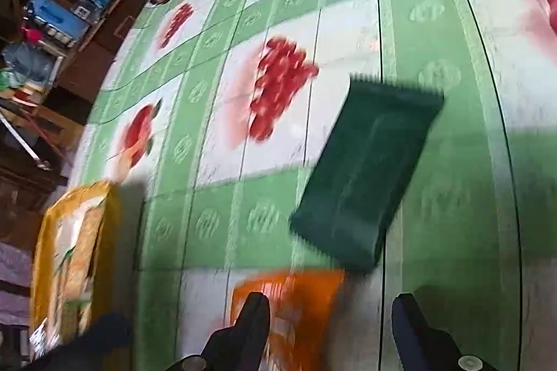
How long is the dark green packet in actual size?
around 9.0cm
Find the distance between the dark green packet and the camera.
around 15.3cm
